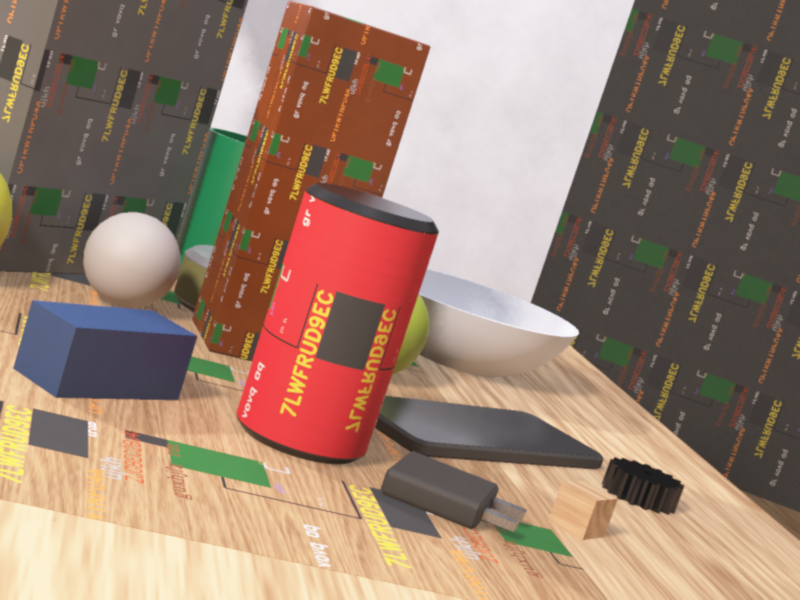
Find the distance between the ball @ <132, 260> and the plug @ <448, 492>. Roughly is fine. approx. 27cm
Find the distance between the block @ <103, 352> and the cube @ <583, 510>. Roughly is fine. approx. 24cm
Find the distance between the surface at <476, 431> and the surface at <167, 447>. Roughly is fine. approx. 22cm
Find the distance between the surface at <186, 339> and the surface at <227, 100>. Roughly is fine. approx. 66cm
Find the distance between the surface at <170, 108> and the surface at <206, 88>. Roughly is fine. approx. 4cm
